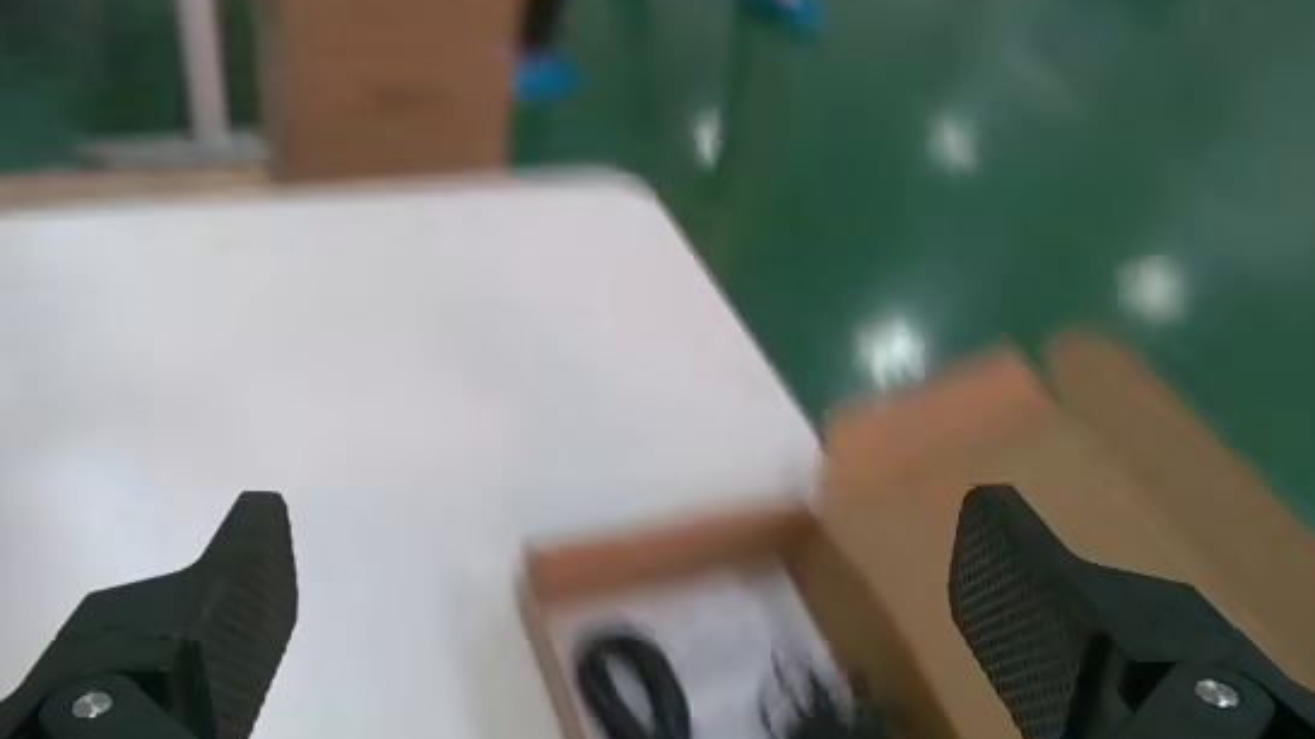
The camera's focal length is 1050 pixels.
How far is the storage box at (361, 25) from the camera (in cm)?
112.5
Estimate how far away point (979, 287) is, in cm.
201.2
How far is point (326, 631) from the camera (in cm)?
56.5
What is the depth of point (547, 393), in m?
0.702
